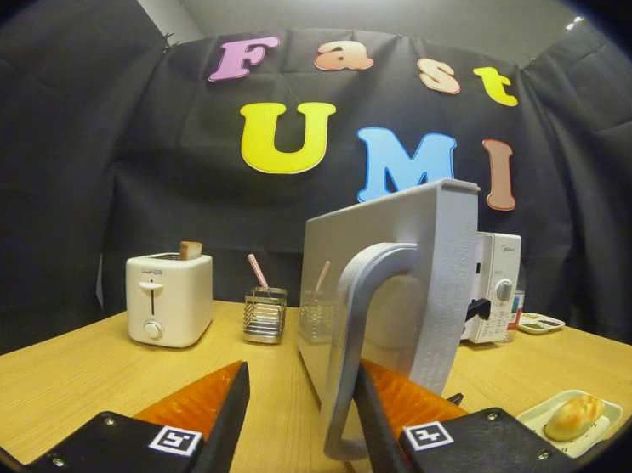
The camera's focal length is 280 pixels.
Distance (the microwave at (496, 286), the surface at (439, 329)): 16.0 in
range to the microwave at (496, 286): 16.6 in
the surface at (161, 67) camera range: 33.0 in
